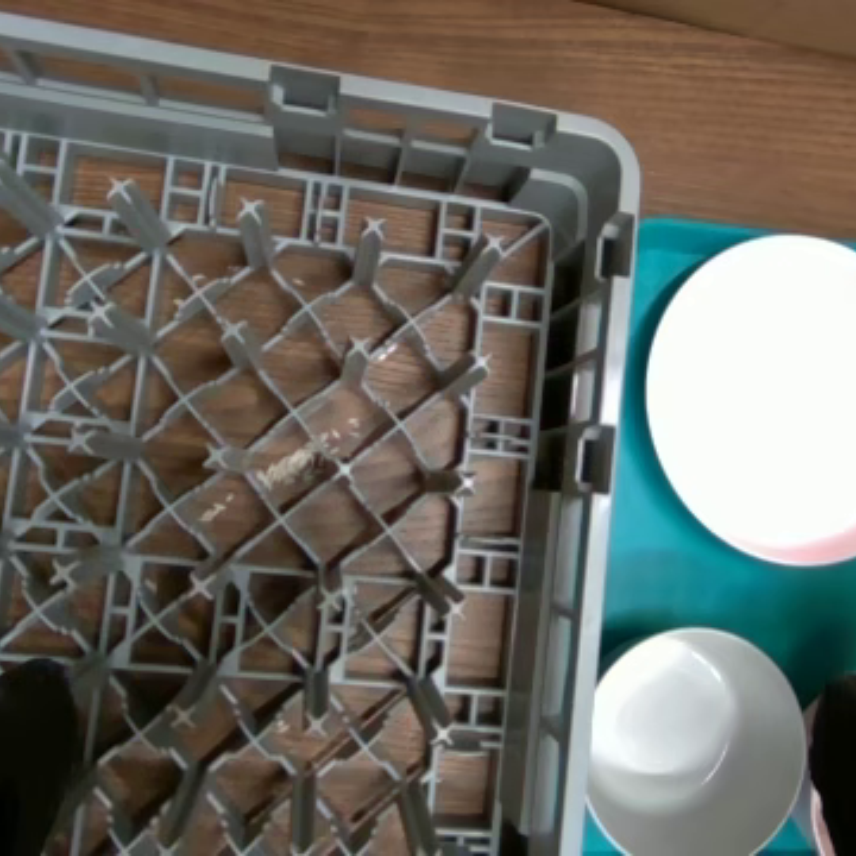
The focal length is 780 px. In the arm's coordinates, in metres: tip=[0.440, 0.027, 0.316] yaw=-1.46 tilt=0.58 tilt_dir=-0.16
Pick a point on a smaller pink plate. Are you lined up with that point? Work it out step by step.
Smaller pink plate: pixel (795, 376)
Where the gripper would land: (340, 552)
Offset right in the image ≈ 0.260 m
Offset up in the image ≈ 0.103 m
Image right, in the arm's axes = (cos(yaw), sin(yaw)) = (cos(-1.46), sin(-1.46)) = (0.111, -0.994)
Image up, in the arm's axes = (-sin(yaw), cos(yaw)) = (0.994, 0.111)
Move = offset right · image right + offset up · image up = 0.260 · (0.111, -0.994) + 0.103 · (0.994, 0.111) = (0.131, -0.247) m
New position = tip + move = (0.440, 0.027) + (0.131, -0.247) = (0.571, -0.220) m
Length of the move = √(0.131² + (-0.247)²) = 0.280 m
Lined up (within 0.02 m)? 0.280 ≥ 0.02, so no
